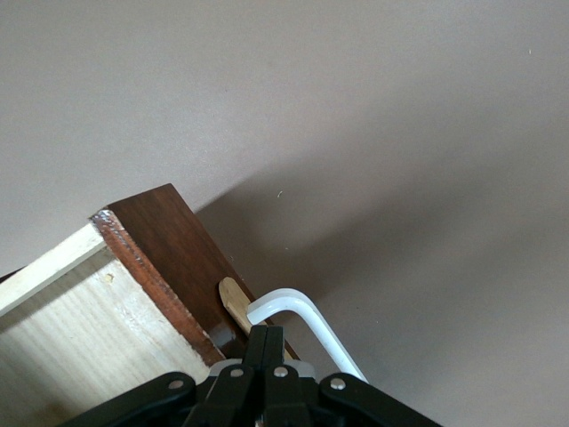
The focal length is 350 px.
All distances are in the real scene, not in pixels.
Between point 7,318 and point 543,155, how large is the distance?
0.469 m

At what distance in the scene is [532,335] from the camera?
0.383m

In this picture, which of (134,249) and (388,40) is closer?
(134,249)

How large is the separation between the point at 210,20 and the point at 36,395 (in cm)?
32.2

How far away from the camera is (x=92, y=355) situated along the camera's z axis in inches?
8.51

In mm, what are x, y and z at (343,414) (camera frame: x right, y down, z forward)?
(17, 58, 101)

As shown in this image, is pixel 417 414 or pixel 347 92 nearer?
pixel 417 414

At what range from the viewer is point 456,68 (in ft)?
1.080

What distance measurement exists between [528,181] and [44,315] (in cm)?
43.2

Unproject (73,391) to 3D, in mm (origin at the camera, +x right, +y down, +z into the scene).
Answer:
(-139, 113, 222)

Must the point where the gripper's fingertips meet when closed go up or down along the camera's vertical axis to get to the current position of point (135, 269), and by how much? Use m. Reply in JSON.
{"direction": "up", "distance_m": 0.041}

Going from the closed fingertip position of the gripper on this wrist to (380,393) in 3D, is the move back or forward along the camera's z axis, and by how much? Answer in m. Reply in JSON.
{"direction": "back", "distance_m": 0.059}

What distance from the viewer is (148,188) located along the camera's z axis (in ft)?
1.102

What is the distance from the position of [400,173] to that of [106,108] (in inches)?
11.43

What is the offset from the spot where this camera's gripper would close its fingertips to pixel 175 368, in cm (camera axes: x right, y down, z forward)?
(-6.1, 3.4, 5.4)

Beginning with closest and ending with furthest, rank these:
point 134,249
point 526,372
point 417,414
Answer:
point 417,414 → point 134,249 → point 526,372

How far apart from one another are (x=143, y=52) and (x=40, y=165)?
0.483 feet

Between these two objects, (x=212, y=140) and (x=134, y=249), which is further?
(x=212, y=140)

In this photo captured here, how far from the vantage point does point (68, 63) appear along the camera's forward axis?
31.3 centimetres

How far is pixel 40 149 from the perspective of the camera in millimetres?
325

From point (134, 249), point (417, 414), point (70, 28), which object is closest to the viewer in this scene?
point (417, 414)

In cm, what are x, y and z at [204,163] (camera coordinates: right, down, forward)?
(-8.1, -5.3, 33.4)

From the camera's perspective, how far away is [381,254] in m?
0.359

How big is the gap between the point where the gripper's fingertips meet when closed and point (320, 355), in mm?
232

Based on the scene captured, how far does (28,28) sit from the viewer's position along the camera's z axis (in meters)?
0.306

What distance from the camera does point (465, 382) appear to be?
39.0 cm

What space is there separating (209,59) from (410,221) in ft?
0.826
